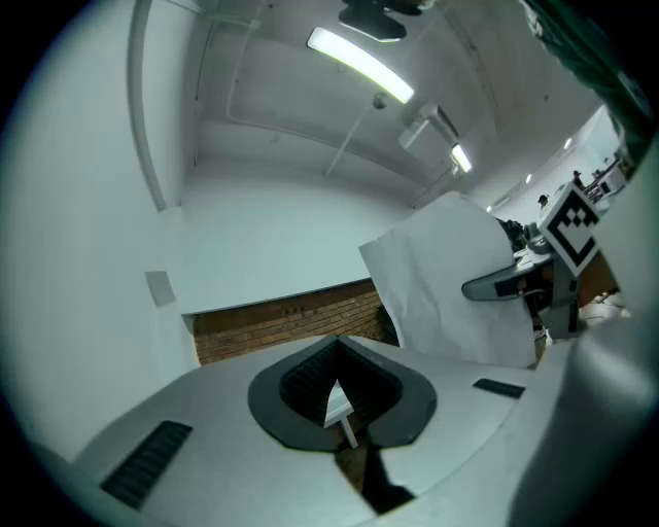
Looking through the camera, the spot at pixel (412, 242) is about 21.8 cm away.
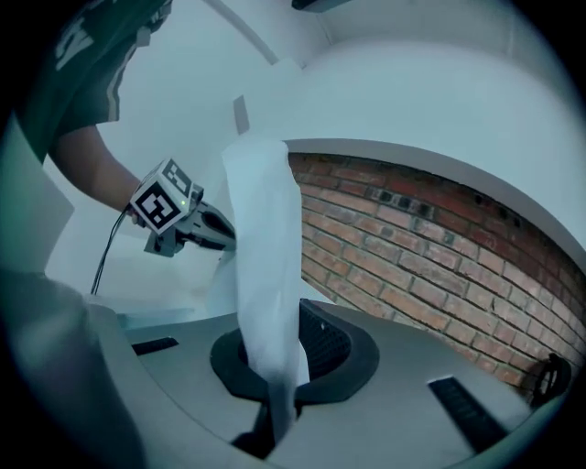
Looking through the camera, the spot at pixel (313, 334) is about 8.2 cm away.
